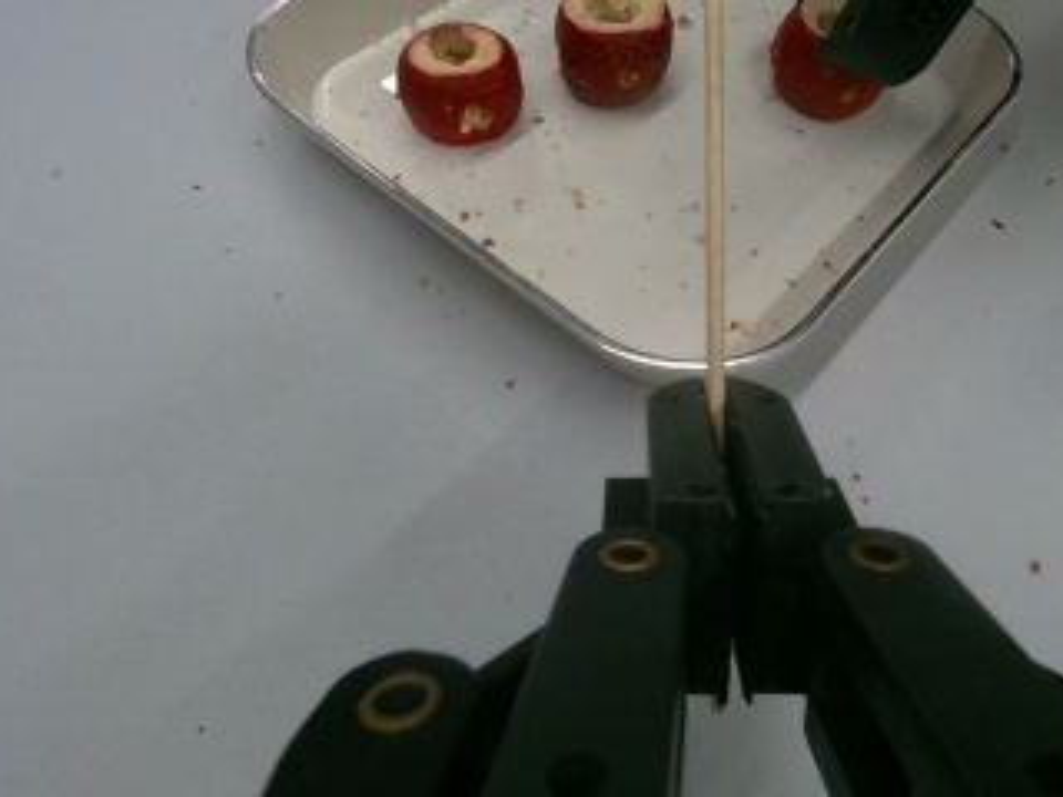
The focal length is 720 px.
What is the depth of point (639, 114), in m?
0.185
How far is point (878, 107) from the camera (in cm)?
19.3
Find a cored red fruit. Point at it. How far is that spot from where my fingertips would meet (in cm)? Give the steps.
Where the fingertips would meet: pixel (700, 446), depth ≈ 11.4 cm
Cored red fruit: pixel (460, 64), depth ≈ 16.3 cm
Forward = object depth - fingertip depth = 16.3 - 11.4 = 4.9 cm
Right of the fingertips ≈ -5.0 cm
Down from the fingertips ≈ -8.3 cm
Straight-line distance = sqrt(forward^2 + right^2 + down^2) = sqrt(4.9^2 + (-5.0)^2 + (-8.3)^2) = 10.9 cm
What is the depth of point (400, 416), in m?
0.142
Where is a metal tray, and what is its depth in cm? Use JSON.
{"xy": [566, 204], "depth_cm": 16.8}
